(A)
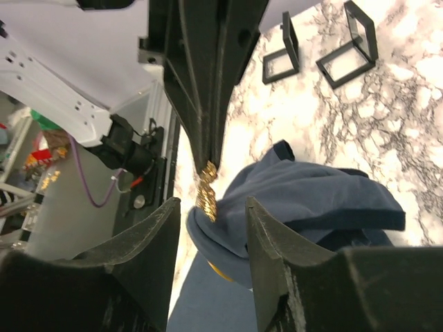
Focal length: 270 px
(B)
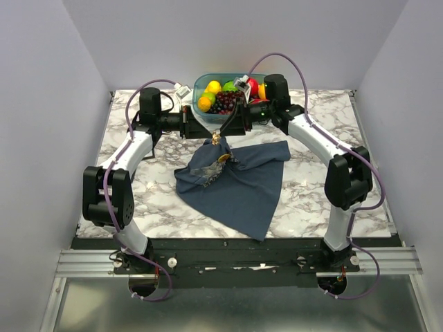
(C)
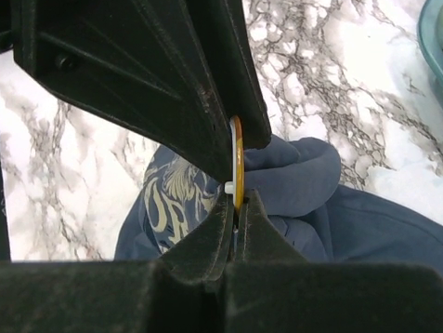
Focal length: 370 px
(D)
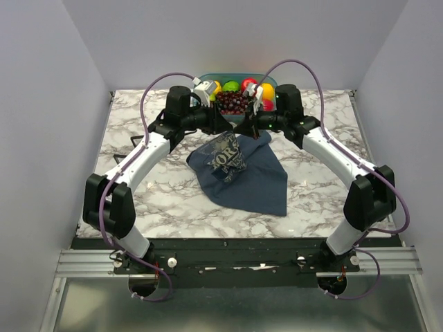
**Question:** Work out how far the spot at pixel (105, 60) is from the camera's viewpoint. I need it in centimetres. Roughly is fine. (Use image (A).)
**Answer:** 72

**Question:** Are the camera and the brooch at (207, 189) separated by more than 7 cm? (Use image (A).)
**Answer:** yes

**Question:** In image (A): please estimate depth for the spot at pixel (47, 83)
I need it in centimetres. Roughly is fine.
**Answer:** 40

